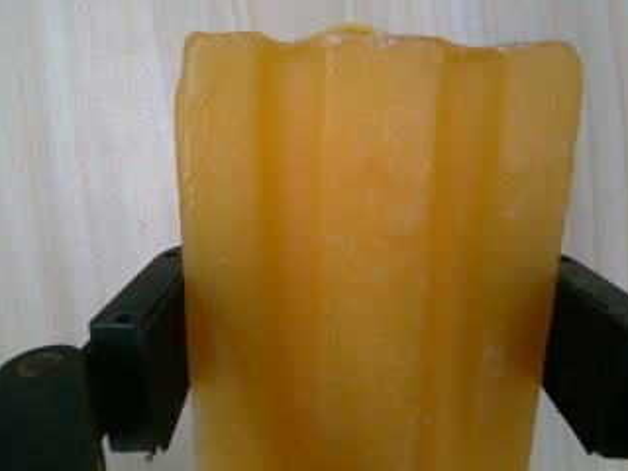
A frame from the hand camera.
Is the camera more than 4 inches away from the point at column 144, row 405? -> no
Please report the distance between the lens and the point at column 309, row 297. Measure in inches. Reply in plain English. -> The point at column 309, row 297 appears at a camera distance of 2.9 inches.
What distance separates the point at column 417, row 293 from the camera, in inches? Reply in plain English. -> In this image, the depth of the point at column 417, row 293 is roughly 2.9 inches.
Give an estimate of the distance between the point at column 391, row 226 and the point at column 52, row 65. Measure in inches. Reply in plain English. -> Measured point to point, the point at column 391, row 226 and the point at column 52, row 65 are 6.7 inches apart.
Between the point at column 52, row 65 and the point at column 503, row 289, what's closest to the camera? Reply in plain English. -> Weighing the point at column 52, row 65 against the point at column 503, row 289 for camera distance, the nearer is the point at column 503, row 289.
What distance separates the point at column 187, row 281 from the camera, in inches? Reply in plain English. -> Seen from the camera, the point at column 187, row 281 lies at a depth of 3.0 inches.
Give the depth of the point at column 391, row 226 relative to the camera. Measure in inches. Reply in plain English. -> The camera depth at the point at column 391, row 226 is 2.8 inches.
